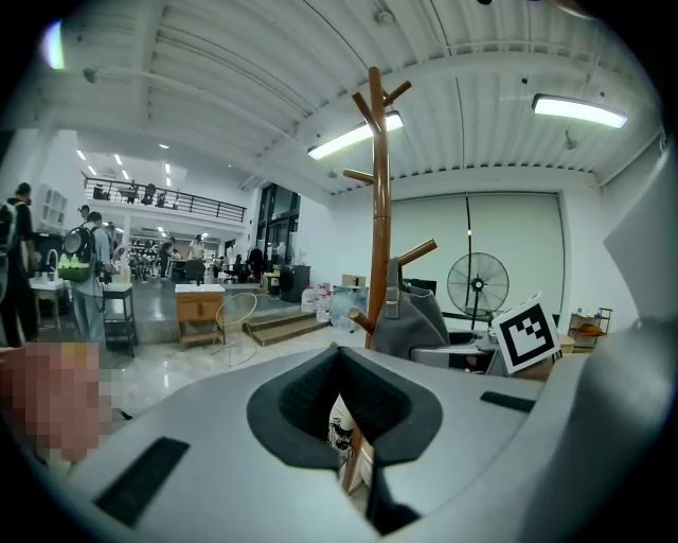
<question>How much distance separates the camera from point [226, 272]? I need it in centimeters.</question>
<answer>Approximately 667.0 cm.</answer>
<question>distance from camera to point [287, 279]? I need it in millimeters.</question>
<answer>Somewhere near 4094 mm.</answer>
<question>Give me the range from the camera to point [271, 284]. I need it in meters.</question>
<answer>Point [271, 284] sits about 4.870 m away.</answer>
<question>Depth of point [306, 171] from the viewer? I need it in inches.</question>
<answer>The depth is 118.6 in.</answer>
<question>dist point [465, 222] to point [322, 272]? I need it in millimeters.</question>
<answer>Roughly 3594 mm.</answer>
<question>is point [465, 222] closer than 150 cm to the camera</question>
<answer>No</answer>
